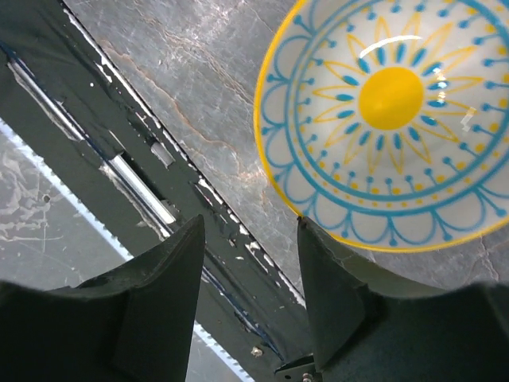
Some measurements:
Can you confirm the jaws are lined up with the white bowl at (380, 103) to within 3cm?
no

How far must the end effector move forward until its tips are level with the white bowl, in centimetres?
5.5cm

